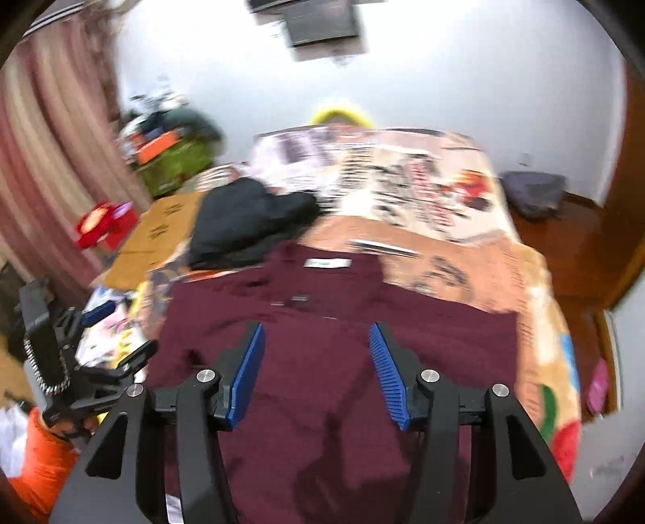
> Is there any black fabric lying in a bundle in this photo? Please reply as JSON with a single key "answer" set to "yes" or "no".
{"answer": "yes"}
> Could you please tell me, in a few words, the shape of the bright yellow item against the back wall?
A curved arch
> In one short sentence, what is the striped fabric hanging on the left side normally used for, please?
It is a curtain, normally used to cover a window or doorway.
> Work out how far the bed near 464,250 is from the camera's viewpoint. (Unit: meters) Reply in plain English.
About 0.41 m.
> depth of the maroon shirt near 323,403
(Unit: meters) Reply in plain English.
Approximately 0.25 m.
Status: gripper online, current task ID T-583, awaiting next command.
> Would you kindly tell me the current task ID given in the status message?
T-583
